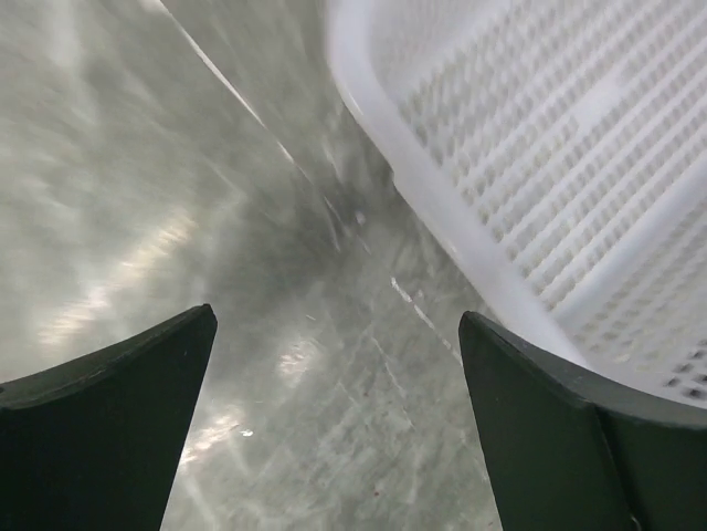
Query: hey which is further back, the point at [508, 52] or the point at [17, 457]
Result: the point at [508, 52]
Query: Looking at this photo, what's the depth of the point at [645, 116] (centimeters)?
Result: 29.9cm
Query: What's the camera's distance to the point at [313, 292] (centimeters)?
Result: 25.7cm
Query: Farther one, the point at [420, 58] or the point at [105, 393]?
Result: the point at [420, 58]
